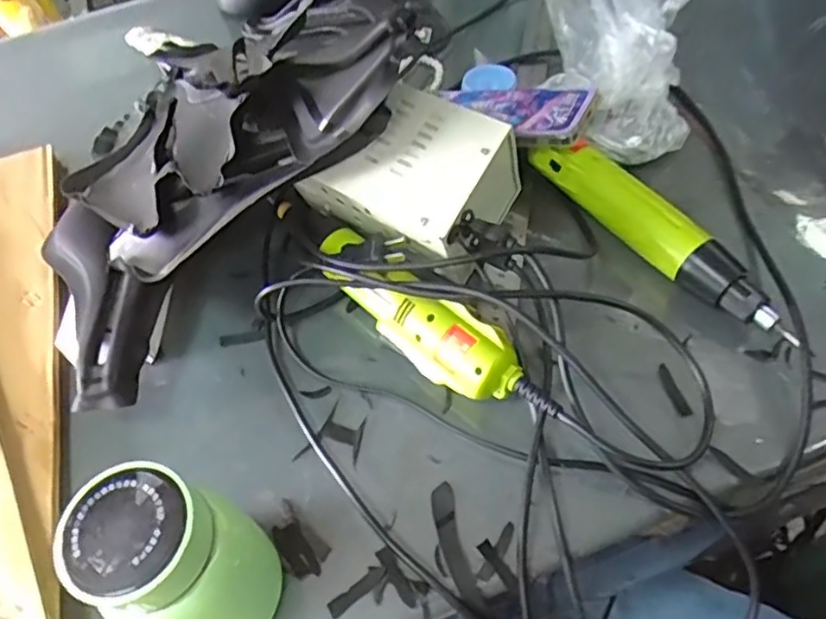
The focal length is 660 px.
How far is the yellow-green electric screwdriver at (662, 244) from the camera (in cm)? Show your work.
Edge pixels: (549, 146), (799, 347)
Actual size across the view ≈ 23.1 cm
Size in pixels = sqrt((799 - 549)^2 + (347 - 146)^2) = 321 px
Distance = focal length * actual size / size in pixels = 660 * 23.1 / 321 = 47.5 cm
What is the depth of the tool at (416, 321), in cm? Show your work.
Edge pixels: (320, 246), (519, 380)
Actual size across the view ≈ 16.3 cm
Size in pixels = sqrt((519 - 320)^2 + (380 - 246)^2) = 240 px
Distance = focal length * actual size / size in pixels = 660 * 16.3 / 240 = 44.8 cm
